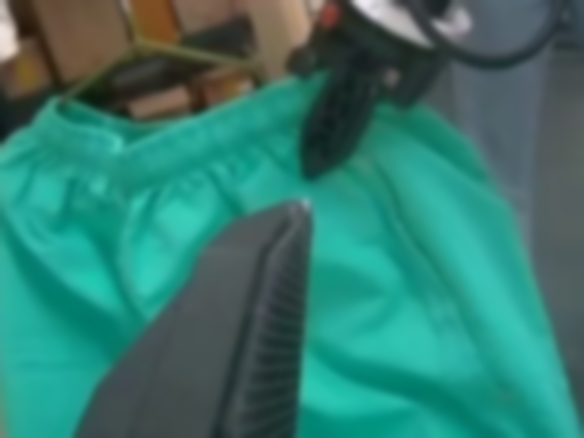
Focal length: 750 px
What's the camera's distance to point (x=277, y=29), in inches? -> 18.7
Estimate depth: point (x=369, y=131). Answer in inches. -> 15.0
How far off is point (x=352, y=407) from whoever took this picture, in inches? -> 14.1
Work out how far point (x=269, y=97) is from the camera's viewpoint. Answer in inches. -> 15.6
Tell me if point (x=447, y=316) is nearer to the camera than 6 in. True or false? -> False
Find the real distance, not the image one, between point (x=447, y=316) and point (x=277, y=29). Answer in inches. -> 8.6
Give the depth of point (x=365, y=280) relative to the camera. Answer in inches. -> 14.6
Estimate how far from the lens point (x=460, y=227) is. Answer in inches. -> 14.7
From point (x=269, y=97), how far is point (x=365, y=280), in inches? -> 4.3
